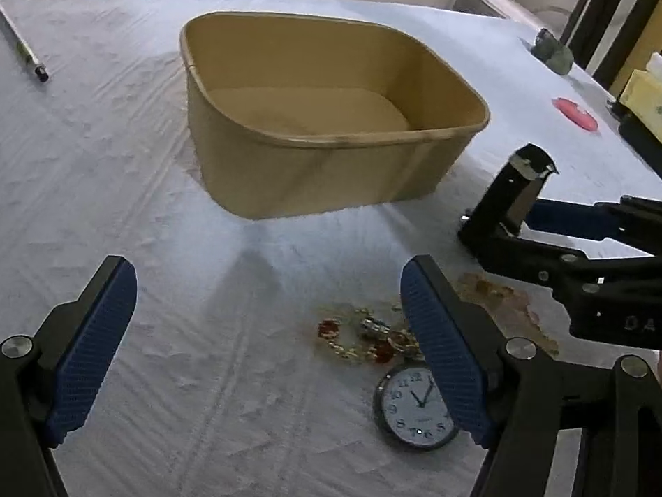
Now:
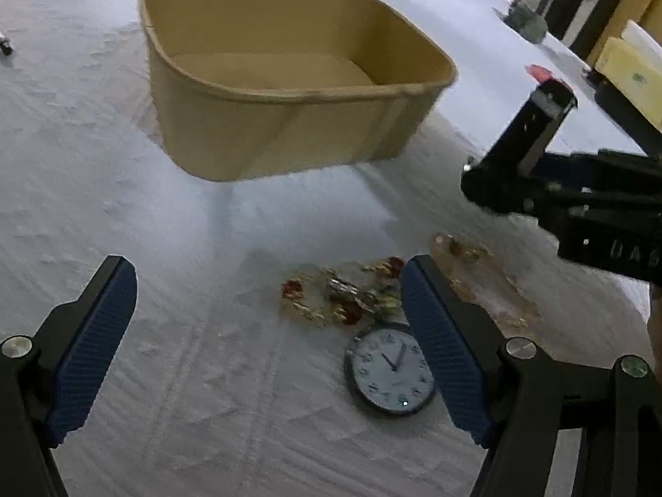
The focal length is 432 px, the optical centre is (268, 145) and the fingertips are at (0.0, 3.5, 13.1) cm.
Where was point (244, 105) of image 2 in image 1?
[282, 149]
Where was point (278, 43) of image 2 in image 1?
[313, 79]
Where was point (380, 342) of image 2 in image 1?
[409, 380]
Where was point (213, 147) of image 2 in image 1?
[250, 184]
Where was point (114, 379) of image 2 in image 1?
[149, 410]
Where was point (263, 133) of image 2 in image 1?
[299, 172]
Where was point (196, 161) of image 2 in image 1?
[233, 198]
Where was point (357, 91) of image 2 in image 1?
[390, 137]
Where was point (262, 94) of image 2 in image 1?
[299, 140]
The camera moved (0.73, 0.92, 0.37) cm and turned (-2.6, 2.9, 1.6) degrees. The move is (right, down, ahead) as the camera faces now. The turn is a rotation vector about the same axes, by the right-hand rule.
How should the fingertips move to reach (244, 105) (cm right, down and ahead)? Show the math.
Match in image 1: (282, 149)
Lens distortion: small
Corrected for the turn = (282, 149) rotated by (2.6, -2.9, -1.6) degrees = (260, 129)
Disparity in y = 129 - 105 = 24 px
Pixels from centre = 129 - 145 = -16 px
Depth = (focal length · move down - pixels from centre · move ahead) / disparity = (432 · 0.92 - (-16) · 0.37) / 24 = (397.44 - (-5.92)) / 24 = 403.36 / 24 = 16.8 cm
Right of the camera = (x - centre x) · depth / focal length = (244 - 268) · 16.8 / 432 = -0.9 cm
Down from the camera = (y - centre y) · depth / focal length = (105 - 145) · 16.8 / 432 = -1.6 cm
Offset = (right, down, depth) - fingertips = (-0.9, -1.6, 16.8) - (0.0, 3.5, 13.1) = (-0.9, -5.1, 3.7) cm
If I closed now, would that point be between the fingertips? no
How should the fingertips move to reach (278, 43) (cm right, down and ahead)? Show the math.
Match in image 1: (313, 79)
Lens distortion: too large to triangulate
Depth ≈ 27.8 cm
Right of the camera = (x - centre x) · depth / focal length = (278 - 268) · 27.8 / 432 = 0.6 cm
Down from the camera = (y - centre y) · depth / focal length = (43 - 145) · 27.8 / 432 = -6.6 cm
Offset = (right, down, depth) - fingertips = (0.6, -6.6, 27.8) - (0.0, 3.5, 13.1) = (0.6, -10.1, 14.7) cm
If I closed now, would that point be between the fingertips? no
